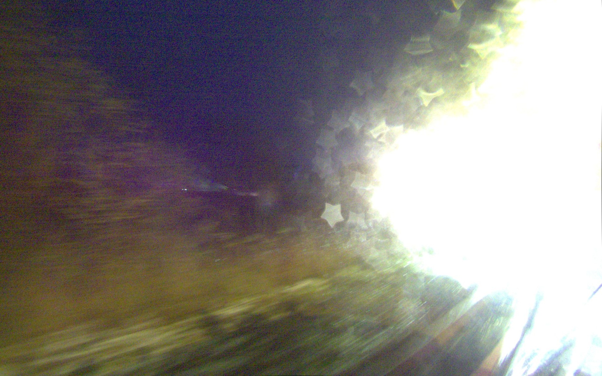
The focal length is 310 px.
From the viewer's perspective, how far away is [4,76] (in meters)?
4.99

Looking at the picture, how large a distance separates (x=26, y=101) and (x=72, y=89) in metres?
0.76

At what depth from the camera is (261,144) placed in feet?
102

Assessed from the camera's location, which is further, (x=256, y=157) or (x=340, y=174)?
(x=256, y=157)

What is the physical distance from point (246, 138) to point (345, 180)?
2980 centimetres

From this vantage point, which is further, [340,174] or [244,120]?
[244,120]

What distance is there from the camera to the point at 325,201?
2397 centimetres

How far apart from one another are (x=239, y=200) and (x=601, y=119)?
5362 cm

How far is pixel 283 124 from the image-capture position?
6210 cm

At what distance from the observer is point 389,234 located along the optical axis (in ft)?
26.9

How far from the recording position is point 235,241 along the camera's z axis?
98.8 ft

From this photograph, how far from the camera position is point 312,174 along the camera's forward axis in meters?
41.3

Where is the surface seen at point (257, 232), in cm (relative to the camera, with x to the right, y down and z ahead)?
(-367, 431, 2888)

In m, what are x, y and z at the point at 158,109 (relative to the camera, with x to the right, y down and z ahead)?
(-4.72, -2.46, 10.64)

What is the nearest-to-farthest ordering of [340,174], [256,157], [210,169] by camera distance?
[340,174], [256,157], [210,169]

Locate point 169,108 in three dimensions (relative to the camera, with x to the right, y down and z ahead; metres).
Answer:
(-4.47, -2.54, 10.90)

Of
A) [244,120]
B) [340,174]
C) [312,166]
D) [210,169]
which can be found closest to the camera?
[340,174]

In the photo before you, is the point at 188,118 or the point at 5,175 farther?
the point at 188,118

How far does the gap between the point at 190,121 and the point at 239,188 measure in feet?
65.4

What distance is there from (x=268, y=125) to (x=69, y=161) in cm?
5687

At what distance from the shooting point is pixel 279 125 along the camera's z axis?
63325 millimetres

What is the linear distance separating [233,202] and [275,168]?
695 cm

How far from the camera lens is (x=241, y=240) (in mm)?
29752
